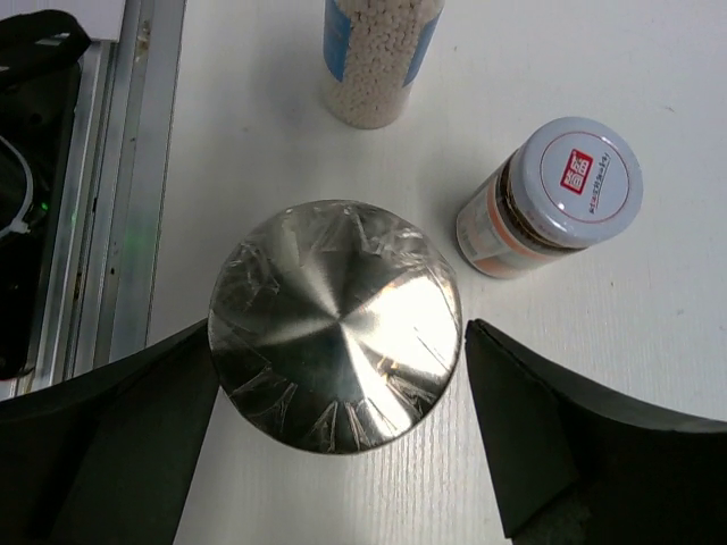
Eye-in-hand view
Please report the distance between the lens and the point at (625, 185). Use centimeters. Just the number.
20.4
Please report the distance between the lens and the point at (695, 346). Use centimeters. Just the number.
29.8
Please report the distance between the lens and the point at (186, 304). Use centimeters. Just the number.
26.1
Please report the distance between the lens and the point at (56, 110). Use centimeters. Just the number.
26.4
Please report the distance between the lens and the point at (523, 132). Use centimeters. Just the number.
31.1
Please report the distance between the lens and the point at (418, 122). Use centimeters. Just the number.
30.2
